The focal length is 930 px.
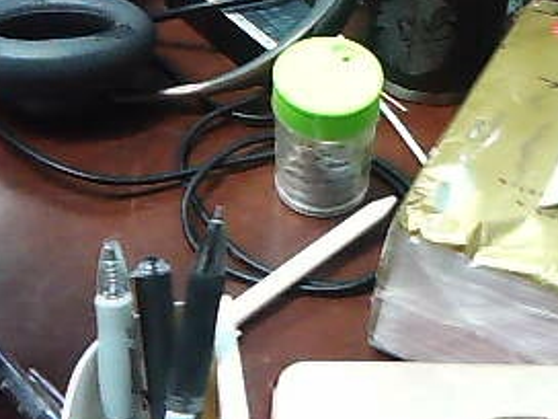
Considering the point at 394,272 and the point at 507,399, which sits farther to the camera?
the point at 394,272

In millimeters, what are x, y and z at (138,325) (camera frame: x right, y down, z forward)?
(-42, 35, 296)

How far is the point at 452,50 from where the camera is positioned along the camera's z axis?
50.7 centimetres

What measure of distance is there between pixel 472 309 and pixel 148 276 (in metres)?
0.136

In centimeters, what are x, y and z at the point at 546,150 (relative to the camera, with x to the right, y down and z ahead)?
(10.9, -2.3, 37.0)

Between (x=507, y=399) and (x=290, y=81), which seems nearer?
(x=507, y=399)

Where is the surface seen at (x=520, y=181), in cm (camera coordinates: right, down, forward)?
(9.5, -1.1, 36.1)

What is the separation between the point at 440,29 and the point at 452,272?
0.186 metres

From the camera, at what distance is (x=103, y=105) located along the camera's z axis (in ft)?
1.714

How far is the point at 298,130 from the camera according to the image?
1.413 feet

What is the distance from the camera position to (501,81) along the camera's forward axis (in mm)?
409

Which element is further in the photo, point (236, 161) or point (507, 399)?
point (236, 161)

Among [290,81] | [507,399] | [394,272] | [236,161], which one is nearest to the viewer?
[507,399]

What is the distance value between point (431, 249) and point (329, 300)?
9.9 centimetres

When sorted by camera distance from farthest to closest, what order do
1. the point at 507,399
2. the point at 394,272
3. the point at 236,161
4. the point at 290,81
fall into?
the point at 236,161 > the point at 290,81 > the point at 394,272 > the point at 507,399

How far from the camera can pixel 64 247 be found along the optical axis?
0.464 m

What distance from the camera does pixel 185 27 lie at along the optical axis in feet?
1.900

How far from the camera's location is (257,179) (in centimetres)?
49.5

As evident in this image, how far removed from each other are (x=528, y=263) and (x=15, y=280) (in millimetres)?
237

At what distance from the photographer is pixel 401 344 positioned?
15.74 inches

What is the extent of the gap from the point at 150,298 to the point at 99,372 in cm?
2.7

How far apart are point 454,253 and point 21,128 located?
268 millimetres

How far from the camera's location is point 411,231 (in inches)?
13.96
